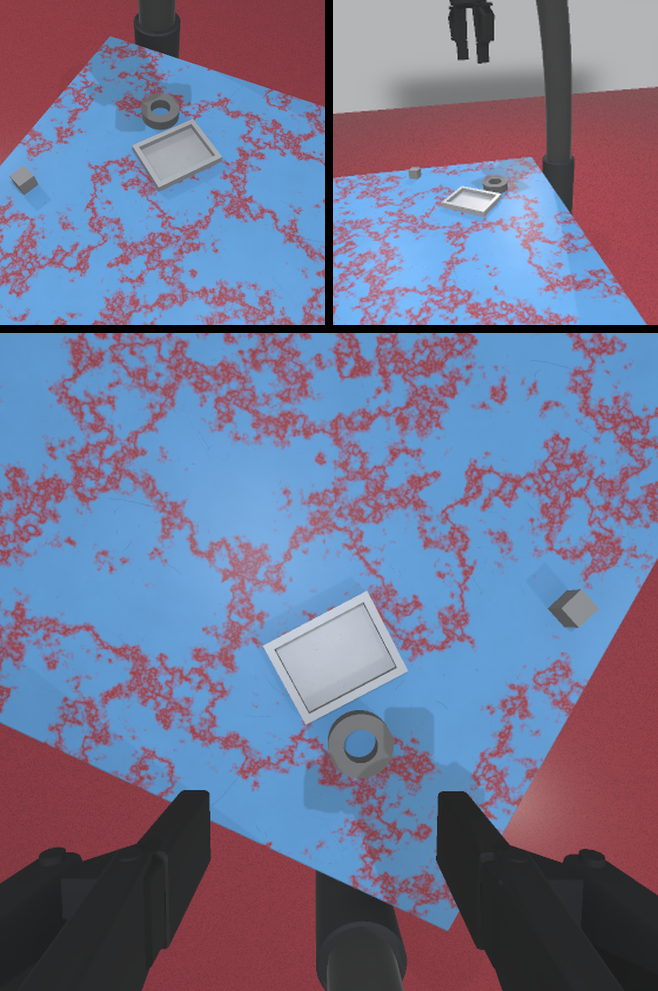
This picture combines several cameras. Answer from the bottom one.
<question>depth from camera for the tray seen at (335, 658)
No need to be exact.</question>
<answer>Depth: 431mm.</answer>
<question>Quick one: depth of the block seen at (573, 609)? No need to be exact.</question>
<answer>Roughly 411mm from the viewpoint.</answer>
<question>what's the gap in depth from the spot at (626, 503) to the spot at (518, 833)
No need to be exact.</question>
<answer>Depth difference is 812mm.</answer>
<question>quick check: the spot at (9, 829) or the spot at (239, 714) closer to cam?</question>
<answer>The spot at (239, 714) is nearer.</answer>
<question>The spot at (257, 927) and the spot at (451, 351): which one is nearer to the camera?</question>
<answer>I'd say the spot at (451, 351).</answer>
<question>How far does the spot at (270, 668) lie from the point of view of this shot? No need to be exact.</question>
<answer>Maybe 433mm.</answer>
